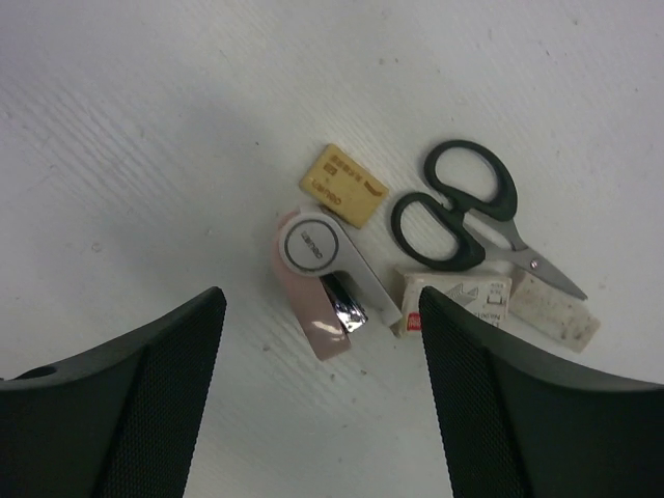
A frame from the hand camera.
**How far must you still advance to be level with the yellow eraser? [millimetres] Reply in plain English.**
Around 52 mm to go.

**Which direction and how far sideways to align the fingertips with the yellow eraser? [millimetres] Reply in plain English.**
11 mm to the right, more or less.

